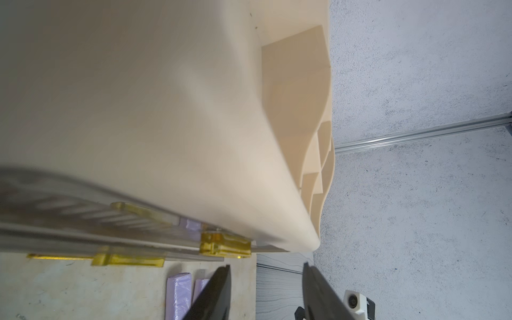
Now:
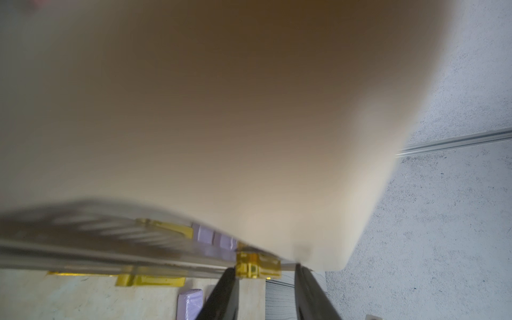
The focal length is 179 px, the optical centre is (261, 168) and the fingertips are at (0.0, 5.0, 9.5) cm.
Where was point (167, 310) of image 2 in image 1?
[156, 292]
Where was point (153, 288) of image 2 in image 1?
[139, 270]
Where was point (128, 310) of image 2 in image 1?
[116, 293]
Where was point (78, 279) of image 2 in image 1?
[63, 264]
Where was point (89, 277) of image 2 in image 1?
[74, 261]
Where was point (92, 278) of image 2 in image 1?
[77, 262]
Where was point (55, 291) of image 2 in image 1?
[39, 275]
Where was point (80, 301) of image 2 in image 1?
[66, 284]
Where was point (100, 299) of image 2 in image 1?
[86, 283]
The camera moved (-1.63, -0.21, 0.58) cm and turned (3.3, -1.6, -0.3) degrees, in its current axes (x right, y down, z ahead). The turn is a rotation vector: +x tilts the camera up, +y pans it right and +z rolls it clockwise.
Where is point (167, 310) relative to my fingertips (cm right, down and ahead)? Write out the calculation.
Match in image 1: (156, 292)
Lens distortion: small
Corrected for the turn = (156, 292) rotated by (-3.3, 1.6, 0.3) degrees = (158, 305)
Shift in x = 158 - 167 = -9 px, too small to triangulate
Depth: about 26.7 cm
Right of the camera: about -14.1 cm
Down from the camera: about 19.8 cm
Offset = (right, down, depth) - fingertips = (-14.1, 19.8, 26.7) - (0.0, 5.0, 9.5) = (-14.1, 14.8, 17.2) cm
Is that point where the fingertips would close? no
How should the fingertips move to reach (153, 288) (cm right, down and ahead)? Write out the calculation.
Match in image 1: (139, 270)
Lens distortion: small, but non-square pixels can throw off triangulation
Depth: about 25.1 cm
Right of the camera: about -15.2 cm
Down from the camera: about 15.7 cm
Offset = (right, down, depth) - fingertips = (-15.2, 15.7, 25.1) - (0.0, 5.0, 9.5) = (-15.2, 10.7, 15.6) cm
Is that point where the fingertips would close? no
